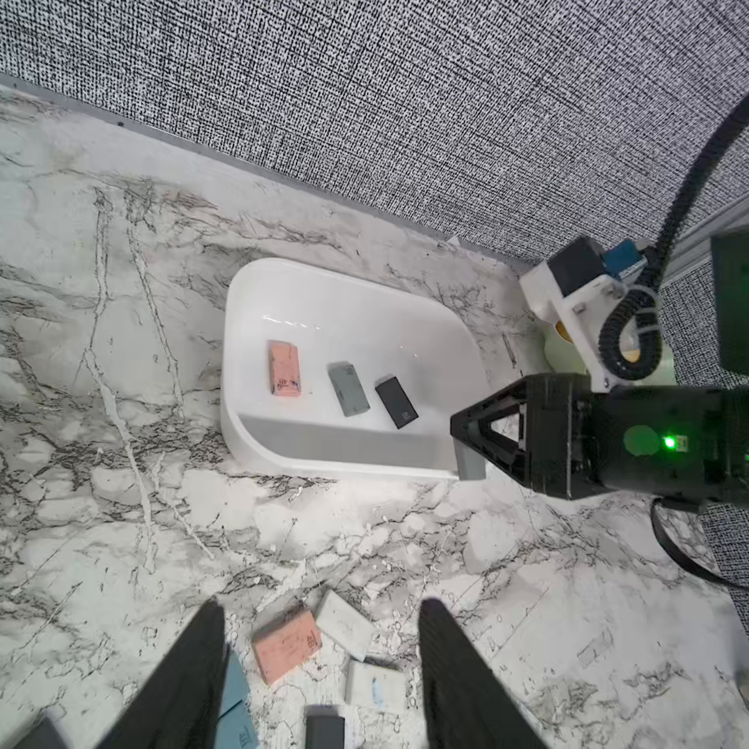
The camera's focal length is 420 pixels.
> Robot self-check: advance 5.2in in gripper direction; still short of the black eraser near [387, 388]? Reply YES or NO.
YES
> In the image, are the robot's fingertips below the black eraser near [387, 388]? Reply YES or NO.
YES.
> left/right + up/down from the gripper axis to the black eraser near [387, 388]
It's 6.8cm to the right and 9.9cm down.
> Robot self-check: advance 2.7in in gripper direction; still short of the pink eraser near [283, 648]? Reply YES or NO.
YES
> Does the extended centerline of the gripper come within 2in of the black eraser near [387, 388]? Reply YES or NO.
NO
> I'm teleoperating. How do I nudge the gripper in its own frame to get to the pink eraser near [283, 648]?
You'd move 2.1cm to the left, 18.2cm down and 10.9cm forward.
